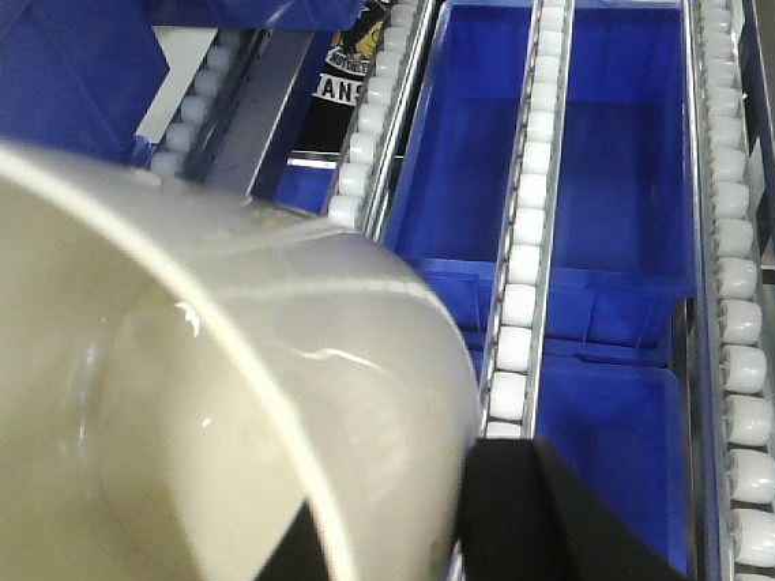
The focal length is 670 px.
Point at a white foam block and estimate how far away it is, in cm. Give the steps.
Position in the image: (745, 366)
Opposite edges: (745, 346), (745, 393)
Size in pixels = 393 - 346 = 47 px
Real size ≈ 3.1 cm
Distance = focal length * real size / size in pixels = 670 * 3.1 / 47 = 44.2 cm
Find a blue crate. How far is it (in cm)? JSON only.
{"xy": [83, 64], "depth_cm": 52.8}
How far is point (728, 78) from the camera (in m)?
0.559
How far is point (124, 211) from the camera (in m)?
0.076
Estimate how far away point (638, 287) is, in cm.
73.9
